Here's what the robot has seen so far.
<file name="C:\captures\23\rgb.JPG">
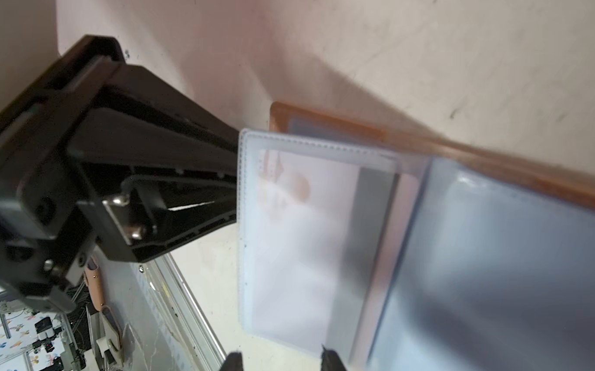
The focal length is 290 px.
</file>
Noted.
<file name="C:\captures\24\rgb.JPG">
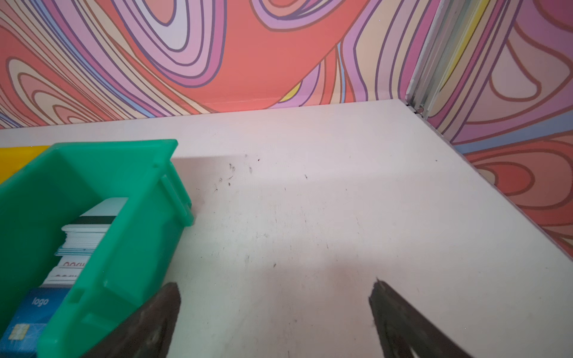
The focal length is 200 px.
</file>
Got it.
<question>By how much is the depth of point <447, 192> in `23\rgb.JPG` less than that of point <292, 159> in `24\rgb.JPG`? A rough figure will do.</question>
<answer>20 centimetres.</answer>
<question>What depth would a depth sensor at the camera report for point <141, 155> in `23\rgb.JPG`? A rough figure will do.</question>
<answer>About 10 centimetres.</answer>
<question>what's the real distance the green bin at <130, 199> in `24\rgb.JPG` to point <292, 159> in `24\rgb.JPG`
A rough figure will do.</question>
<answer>About 20 centimetres.</answer>
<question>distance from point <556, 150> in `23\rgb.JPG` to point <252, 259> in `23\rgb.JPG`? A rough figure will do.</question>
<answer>About 11 centimetres.</answer>
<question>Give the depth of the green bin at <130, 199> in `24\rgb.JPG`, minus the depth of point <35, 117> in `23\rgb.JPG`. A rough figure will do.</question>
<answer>5 centimetres.</answer>
